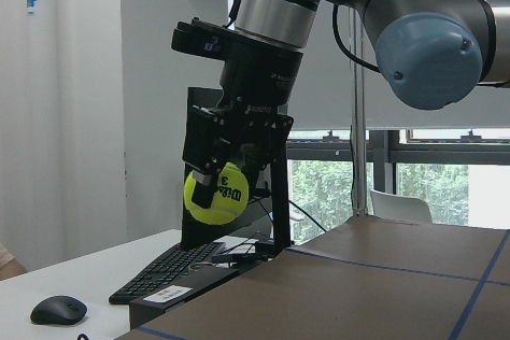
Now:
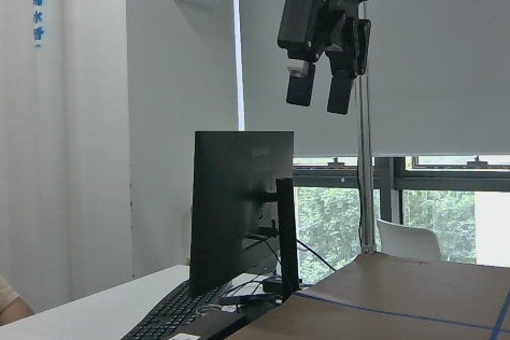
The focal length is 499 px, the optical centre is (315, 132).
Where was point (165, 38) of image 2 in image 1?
[159, 6]
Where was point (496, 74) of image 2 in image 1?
hidden
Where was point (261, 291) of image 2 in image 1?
[254, 251]
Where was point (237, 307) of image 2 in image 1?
[229, 264]
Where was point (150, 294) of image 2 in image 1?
[143, 254]
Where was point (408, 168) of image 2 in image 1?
[402, 141]
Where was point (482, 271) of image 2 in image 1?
[471, 232]
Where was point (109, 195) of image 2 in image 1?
[103, 163]
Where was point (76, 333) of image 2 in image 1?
[69, 287]
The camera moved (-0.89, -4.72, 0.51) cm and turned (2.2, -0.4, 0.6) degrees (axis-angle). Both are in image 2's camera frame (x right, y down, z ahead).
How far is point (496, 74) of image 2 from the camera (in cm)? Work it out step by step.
Same point in image 1: hidden, so can't triangulate
Depth ≈ 237.0 cm
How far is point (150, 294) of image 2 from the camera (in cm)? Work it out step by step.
Same point in image 1: (143, 254)
Lens distortion: small
With the camera's turn undone = (143, 254) rotated by (-2.2, 0.4, -0.6) degrees = (147, 276)
Disparity in y = 276 - 294 = -18 px
Pixels from centre = 276 - 132 = 144 px
Depth = (focal length × move down - pixels from centre × move ahead) / disparity = (499 × (-4.72) - 144 × 0.51) / (-18) = (-2355.28 - 73.44) / (-18) = -2428.72 / (-18) = 134.9 cm
